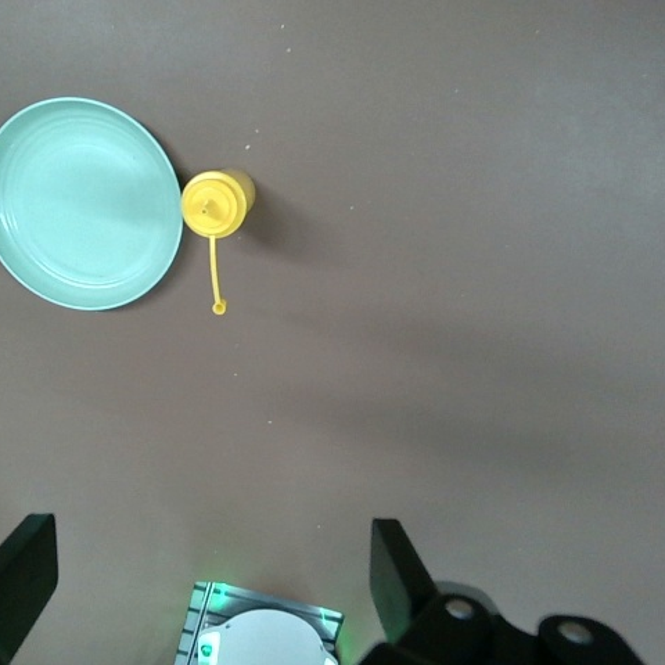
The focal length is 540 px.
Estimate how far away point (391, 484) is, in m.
0.614
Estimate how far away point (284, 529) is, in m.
0.647
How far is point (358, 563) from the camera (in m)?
0.655
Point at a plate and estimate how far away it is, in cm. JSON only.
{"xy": [76, 187], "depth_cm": 52.3}
